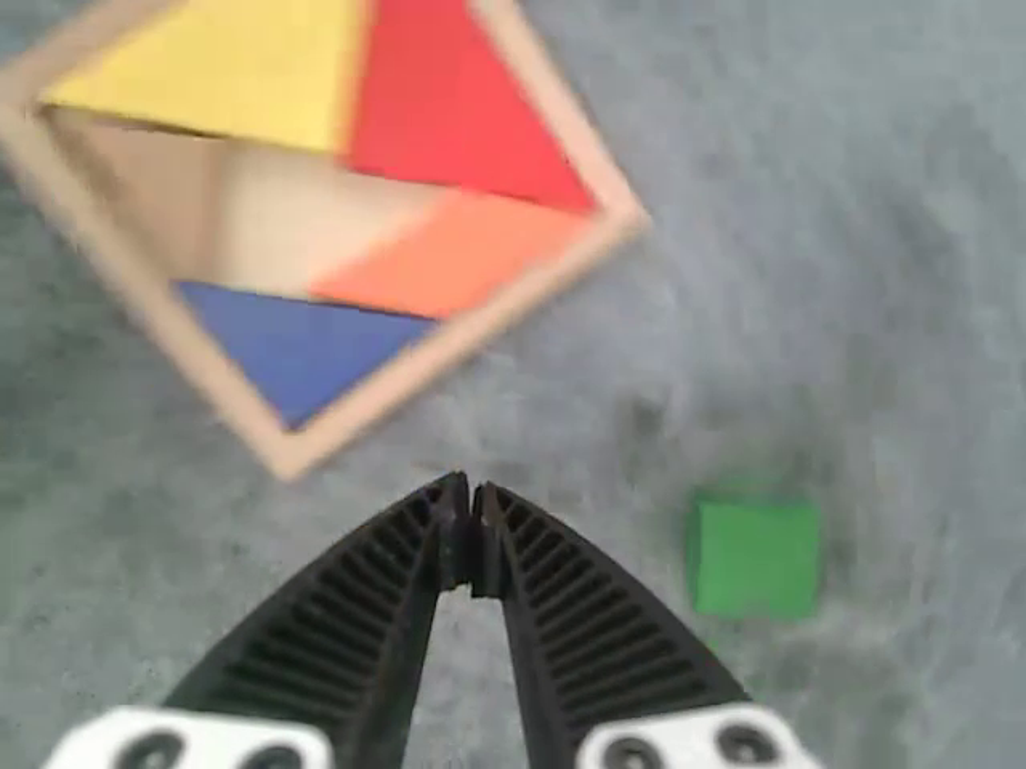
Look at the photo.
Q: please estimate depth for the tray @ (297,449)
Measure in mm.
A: 198 millimeters.
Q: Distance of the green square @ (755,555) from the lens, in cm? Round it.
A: 21 centimeters.
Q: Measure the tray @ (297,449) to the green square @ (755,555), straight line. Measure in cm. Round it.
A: 14 centimeters.
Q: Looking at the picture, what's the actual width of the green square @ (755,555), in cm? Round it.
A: 4 centimeters.
